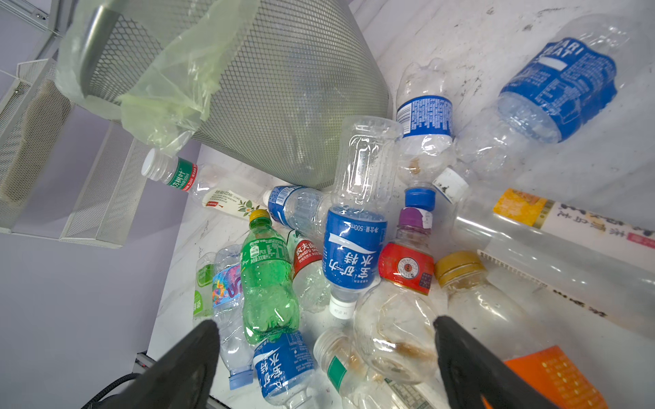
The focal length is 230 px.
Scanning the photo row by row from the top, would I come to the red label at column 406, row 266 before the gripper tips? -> yes
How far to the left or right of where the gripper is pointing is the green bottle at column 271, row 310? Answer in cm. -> left by 5.4 centimetres
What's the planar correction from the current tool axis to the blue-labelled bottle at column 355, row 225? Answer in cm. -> right by 3.5 centimetres / down by 4.1 centimetres
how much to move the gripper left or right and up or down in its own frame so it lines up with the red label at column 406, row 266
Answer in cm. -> right by 7.7 centimetres / down by 5.9 centimetres
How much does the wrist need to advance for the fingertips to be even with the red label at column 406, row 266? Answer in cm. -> 9.8 centimetres
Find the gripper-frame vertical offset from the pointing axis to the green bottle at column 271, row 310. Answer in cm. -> down by 12.8 centimetres
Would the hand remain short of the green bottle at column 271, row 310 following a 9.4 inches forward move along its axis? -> no
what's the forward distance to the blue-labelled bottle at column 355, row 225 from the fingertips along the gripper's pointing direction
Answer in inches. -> 5.4 inches
